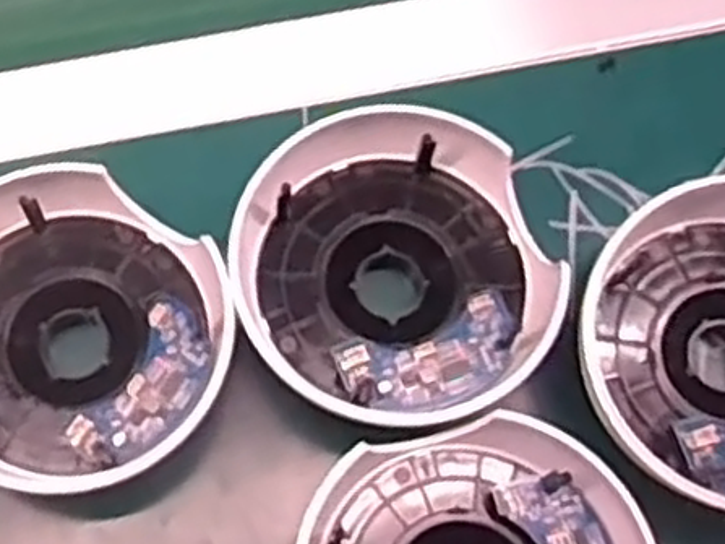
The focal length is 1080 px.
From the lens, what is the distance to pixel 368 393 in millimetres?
382

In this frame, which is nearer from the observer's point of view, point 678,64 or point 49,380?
point 49,380

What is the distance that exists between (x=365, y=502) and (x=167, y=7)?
0.795ft

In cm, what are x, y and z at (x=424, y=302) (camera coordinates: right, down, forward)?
(2.3, 1.2, 41.0)

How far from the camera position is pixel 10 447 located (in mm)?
370

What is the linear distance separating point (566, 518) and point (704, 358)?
97mm

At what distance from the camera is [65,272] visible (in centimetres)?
39.7

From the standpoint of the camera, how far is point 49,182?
390 mm

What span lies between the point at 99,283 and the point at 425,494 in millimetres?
141

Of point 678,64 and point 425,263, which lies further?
point 678,64

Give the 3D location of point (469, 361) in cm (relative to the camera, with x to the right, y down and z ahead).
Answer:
(3.8, 3.2, 39.1)

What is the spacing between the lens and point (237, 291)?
37.4 cm

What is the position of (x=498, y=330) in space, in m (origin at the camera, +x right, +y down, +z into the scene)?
(0.049, 0.021, 0.396)

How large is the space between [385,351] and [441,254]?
4.9cm

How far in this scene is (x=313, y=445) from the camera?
399 mm

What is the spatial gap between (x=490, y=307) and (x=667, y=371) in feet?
0.226

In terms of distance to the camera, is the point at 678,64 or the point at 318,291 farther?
the point at 678,64

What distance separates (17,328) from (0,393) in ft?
0.083

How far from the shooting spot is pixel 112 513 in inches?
15.11

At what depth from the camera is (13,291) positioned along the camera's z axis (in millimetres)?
391

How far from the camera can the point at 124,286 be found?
0.396 meters
